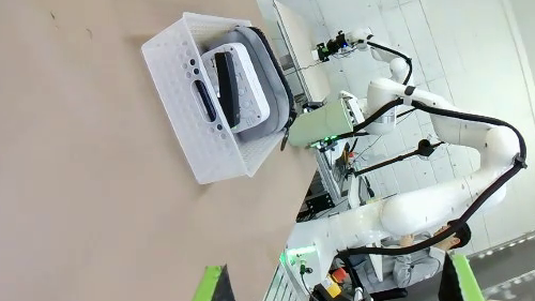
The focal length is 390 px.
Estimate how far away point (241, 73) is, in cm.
58.2
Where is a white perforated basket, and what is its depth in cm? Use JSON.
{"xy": [217, 156], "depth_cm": 45.9}
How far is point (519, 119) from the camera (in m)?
3.365
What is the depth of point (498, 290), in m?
3.473
